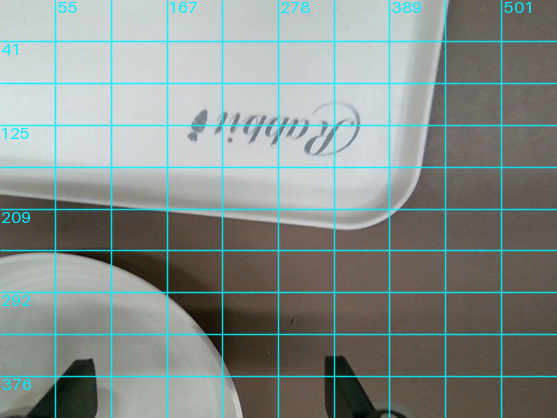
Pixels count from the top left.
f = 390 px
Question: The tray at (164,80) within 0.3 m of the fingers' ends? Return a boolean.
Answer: true

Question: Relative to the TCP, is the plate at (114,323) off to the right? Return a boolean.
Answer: false

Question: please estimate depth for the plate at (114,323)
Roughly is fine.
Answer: approximately 0.22 m

